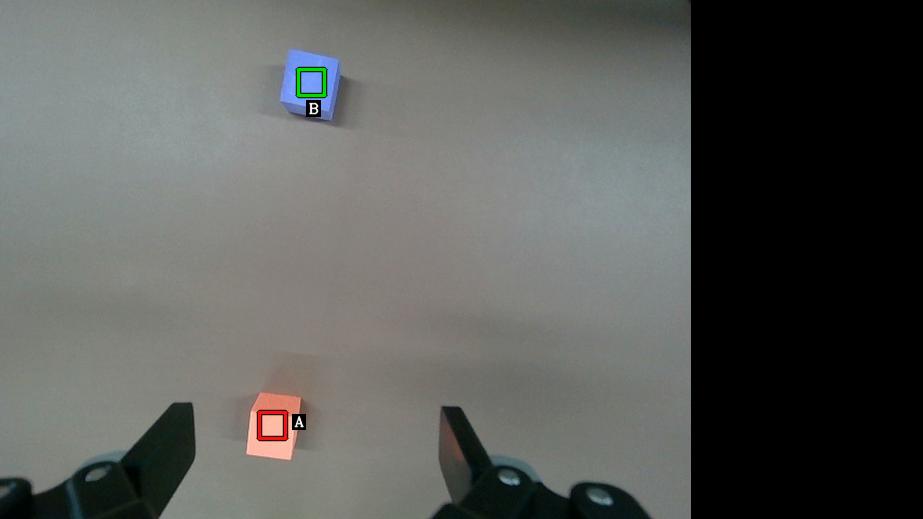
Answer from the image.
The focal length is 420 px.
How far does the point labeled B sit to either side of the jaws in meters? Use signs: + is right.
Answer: -0.029
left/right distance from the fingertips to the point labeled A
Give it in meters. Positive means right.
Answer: -0.087
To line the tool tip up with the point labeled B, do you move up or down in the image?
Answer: up
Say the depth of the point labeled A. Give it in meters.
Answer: 0.556
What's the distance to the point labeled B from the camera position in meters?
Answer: 0.491
